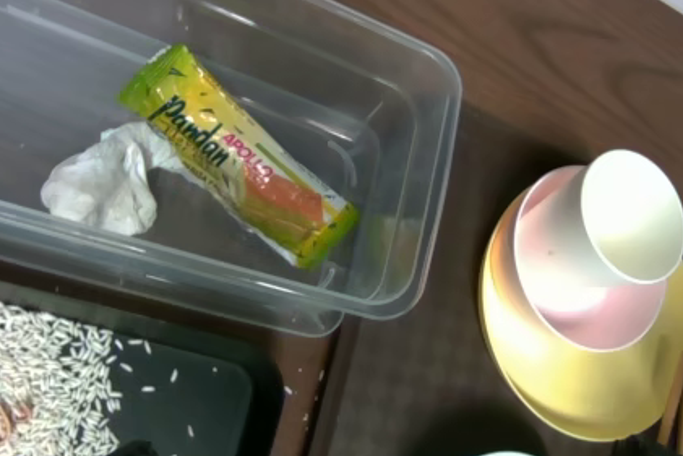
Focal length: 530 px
Need the green-and-yellow wrapper's length.
(A) 280mm (B) 132mm
Answer:
B
Does a 69mm opening suffice to grasp the green-and-yellow wrapper across its width?
(A) Yes (B) No
Answer:
A
How far off is the pink bowl from whoever took this picture?
(A) 550mm (B) 343mm
Answer:
B
